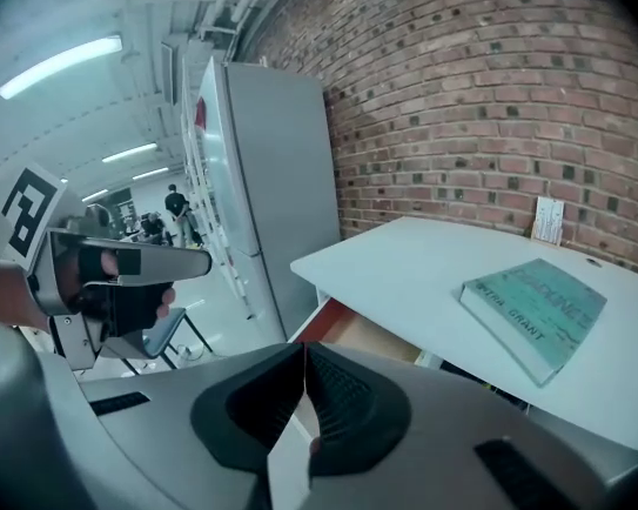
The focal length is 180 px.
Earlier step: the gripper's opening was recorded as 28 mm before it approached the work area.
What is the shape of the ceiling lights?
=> The ceiling lights are long and narrow, like tubes or strips.
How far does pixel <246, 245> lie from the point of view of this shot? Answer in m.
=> 0.713 metres.
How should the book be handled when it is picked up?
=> It should be gripped firmly across its closed covers so that it does not fall open or bend its pages.
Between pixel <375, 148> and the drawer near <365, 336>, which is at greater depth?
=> Pixel <375, 148>.
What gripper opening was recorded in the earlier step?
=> The recorded gripper opening was 28 mm.
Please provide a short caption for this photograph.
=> Gripper's view of a workspace beside a brick wall
